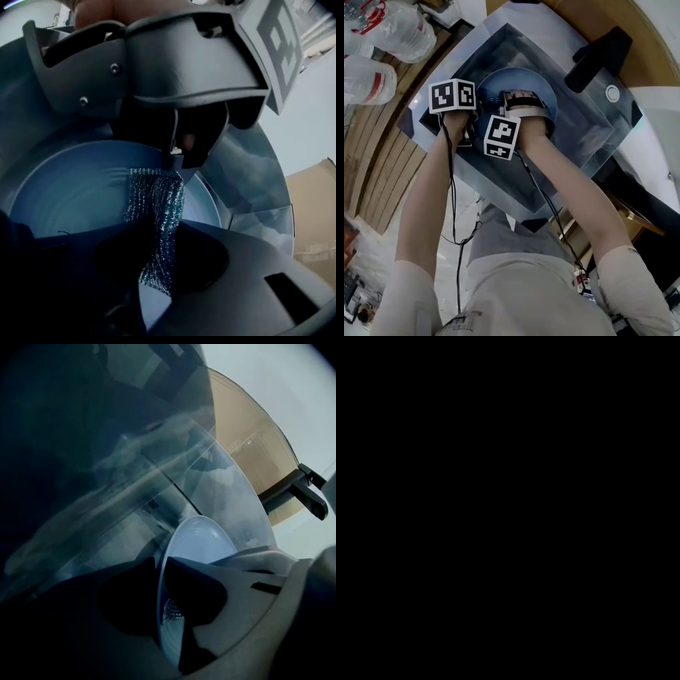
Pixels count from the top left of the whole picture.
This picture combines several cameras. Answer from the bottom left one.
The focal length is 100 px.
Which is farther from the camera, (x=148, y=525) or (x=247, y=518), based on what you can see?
(x=247, y=518)

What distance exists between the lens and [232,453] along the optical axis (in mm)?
248

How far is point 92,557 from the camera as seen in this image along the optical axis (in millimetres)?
70

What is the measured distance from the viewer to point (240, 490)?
17.5 cm

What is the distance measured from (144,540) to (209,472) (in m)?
0.17

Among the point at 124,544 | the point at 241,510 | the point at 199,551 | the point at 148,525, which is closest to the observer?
the point at 124,544

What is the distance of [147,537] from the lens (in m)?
0.12

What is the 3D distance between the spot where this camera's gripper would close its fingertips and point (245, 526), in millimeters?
210

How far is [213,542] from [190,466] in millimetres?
152

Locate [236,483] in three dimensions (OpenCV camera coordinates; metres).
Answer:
(0.135, -0.053, 0.173)

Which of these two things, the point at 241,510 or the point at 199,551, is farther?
the point at 241,510

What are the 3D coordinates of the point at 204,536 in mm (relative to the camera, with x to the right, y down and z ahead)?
(63, 42, 163)

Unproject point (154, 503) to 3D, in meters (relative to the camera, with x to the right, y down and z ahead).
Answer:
(-0.022, -0.013, 0.158)

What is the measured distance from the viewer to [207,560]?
15.7 cm

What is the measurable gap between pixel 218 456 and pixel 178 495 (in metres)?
0.12

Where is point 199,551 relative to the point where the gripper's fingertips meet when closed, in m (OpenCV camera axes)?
(0.056, 0.011, 0.042)

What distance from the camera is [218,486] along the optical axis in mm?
191

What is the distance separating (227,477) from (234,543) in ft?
0.56

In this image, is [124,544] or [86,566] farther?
[124,544]

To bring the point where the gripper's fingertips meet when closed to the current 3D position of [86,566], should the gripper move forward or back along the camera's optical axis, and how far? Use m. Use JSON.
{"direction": "back", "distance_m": 0.048}

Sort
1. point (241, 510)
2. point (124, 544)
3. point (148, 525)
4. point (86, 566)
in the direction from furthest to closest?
1. point (241, 510)
2. point (148, 525)
3. point (124, 544)
4. point (86, 566)

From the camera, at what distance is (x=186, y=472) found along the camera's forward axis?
205 mm

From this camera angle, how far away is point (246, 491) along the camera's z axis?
171 millimetres

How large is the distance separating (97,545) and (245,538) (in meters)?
0.30

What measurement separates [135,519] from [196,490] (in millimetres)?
153

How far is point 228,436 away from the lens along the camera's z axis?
0.23 m

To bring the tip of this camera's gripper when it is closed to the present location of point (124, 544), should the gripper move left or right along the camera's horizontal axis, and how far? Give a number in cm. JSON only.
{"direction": "left", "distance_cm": 4.1}
